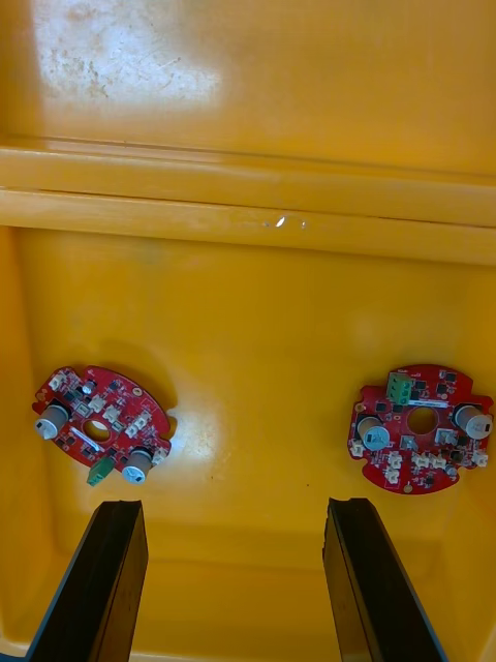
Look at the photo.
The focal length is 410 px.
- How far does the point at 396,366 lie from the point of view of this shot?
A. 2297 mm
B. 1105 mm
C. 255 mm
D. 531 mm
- C
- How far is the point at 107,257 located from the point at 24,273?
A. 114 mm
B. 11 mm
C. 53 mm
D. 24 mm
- C
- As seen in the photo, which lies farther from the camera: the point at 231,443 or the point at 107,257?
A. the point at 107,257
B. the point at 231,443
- B
